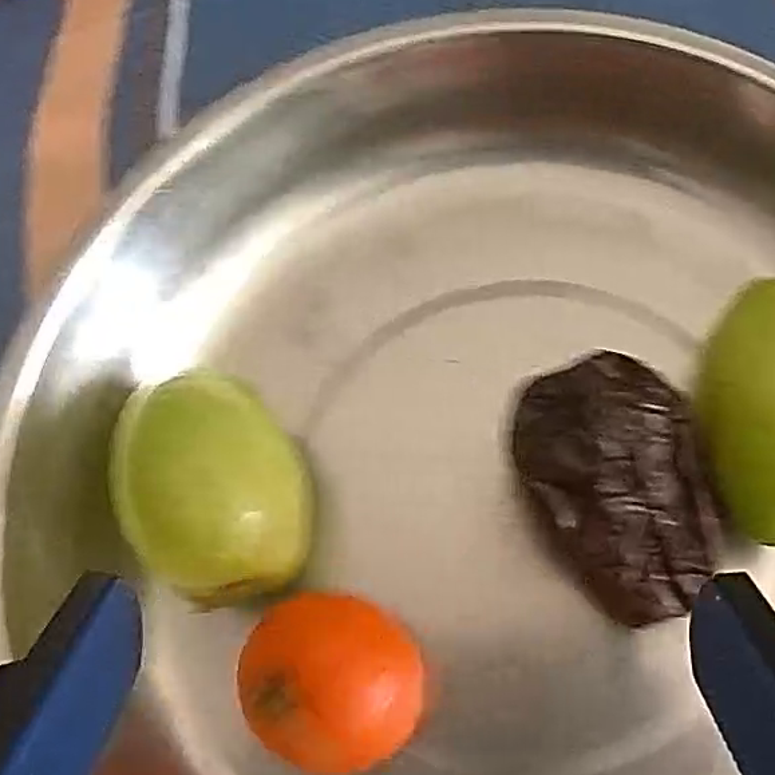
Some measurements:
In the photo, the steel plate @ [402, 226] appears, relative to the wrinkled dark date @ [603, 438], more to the left.
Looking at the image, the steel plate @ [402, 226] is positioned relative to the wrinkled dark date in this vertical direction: up.
